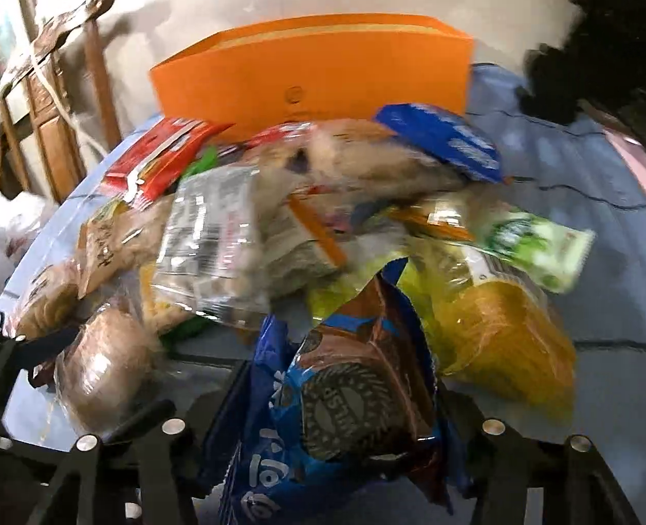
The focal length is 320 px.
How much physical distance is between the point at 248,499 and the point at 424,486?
0.05 m

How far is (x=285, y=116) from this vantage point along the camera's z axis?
1.006ft

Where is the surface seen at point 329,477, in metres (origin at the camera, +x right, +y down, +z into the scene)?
(0.001, 0.059, 0.072)

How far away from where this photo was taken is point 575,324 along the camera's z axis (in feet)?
0.53

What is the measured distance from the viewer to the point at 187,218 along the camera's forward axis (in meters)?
0.17

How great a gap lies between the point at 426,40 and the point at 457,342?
0.26 meters

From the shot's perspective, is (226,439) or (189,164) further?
(189,164)

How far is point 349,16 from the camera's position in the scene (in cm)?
36.5

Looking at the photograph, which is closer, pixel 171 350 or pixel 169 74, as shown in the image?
pixel 171 350

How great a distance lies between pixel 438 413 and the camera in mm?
79

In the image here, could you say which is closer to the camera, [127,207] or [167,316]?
[167,316]

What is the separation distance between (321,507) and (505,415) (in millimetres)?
114

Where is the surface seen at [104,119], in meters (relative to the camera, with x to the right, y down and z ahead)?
(-0.404, -0.271, 0.437)

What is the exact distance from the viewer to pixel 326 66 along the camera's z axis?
0.851 ft

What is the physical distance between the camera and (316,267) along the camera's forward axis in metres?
0.17

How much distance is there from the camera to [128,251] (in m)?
0.18

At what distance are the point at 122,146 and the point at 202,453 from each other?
528 millimetres

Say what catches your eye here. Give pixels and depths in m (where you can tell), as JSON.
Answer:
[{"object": "green-and-white packet", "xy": [533, 241], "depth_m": 0.177}, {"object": "wooden chair", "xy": [66, 104]}, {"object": "blue round-ended pack", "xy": [442, 139], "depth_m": 0.190}, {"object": "yellow bag", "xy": [509, 345], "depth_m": 0.118}, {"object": "orange box", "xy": [312, 77], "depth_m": 0.270}, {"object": "blue cookie pack", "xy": [328, 396], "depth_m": 0.082}]
